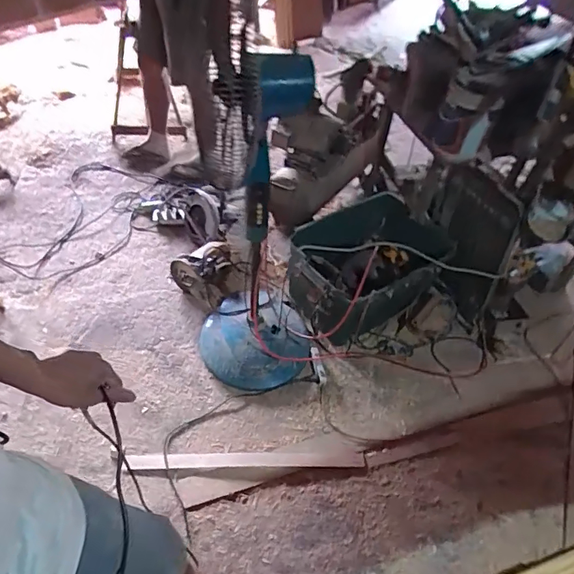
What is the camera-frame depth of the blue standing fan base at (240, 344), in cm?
163.1
